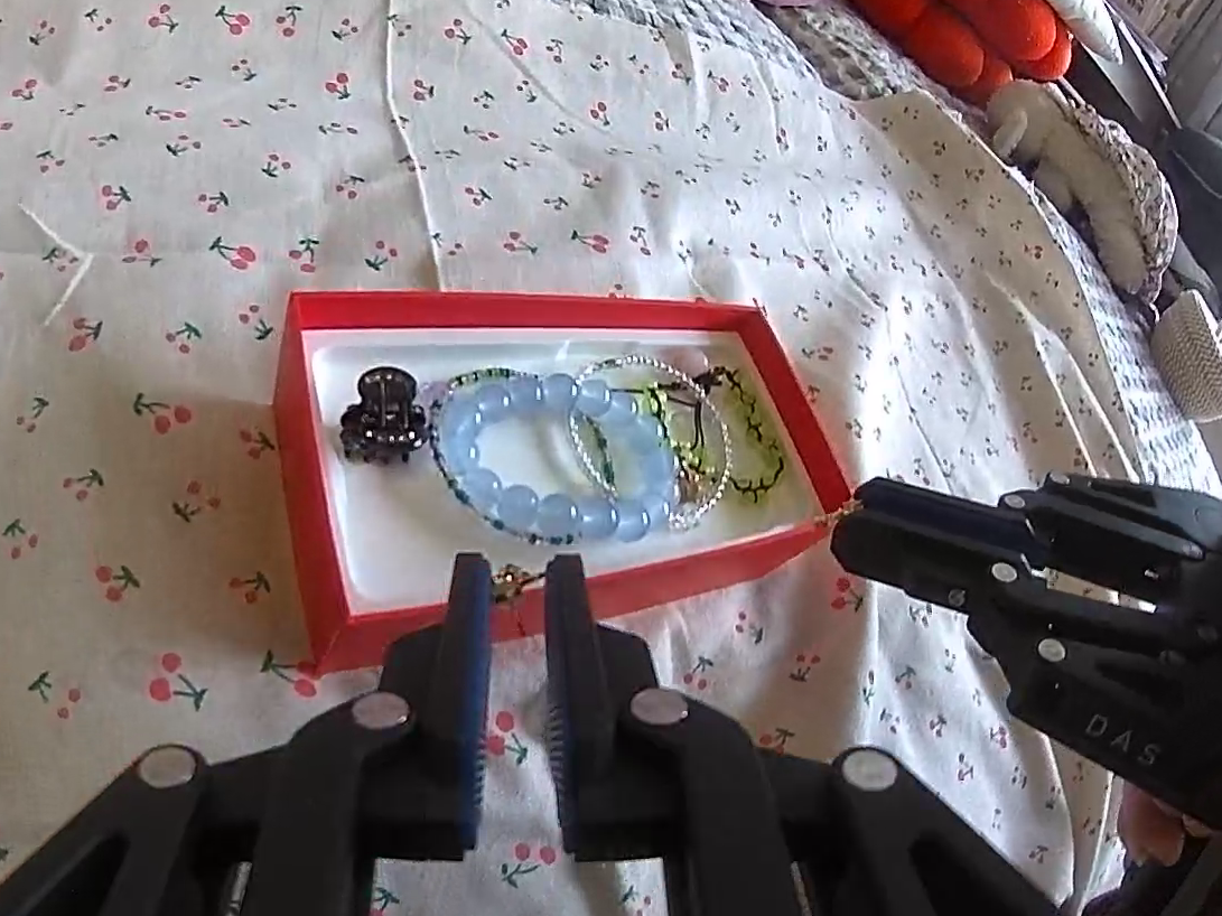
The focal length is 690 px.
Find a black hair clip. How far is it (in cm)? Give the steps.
Pixel: (384, 423)
Edge pixels: (384, 366), (384, 463)
Size in the image = 463 - 366 = 97 px
Actual size ≈ 2.6 cm
Distance from the camera = focal length · actual size / size in the image = 690 · 2.6 / 97 = 18.5 cm
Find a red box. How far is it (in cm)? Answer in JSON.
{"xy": [347, 636], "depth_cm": 14.7}
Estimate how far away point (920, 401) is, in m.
0.373
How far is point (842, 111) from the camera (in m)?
0.490
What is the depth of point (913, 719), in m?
0.243
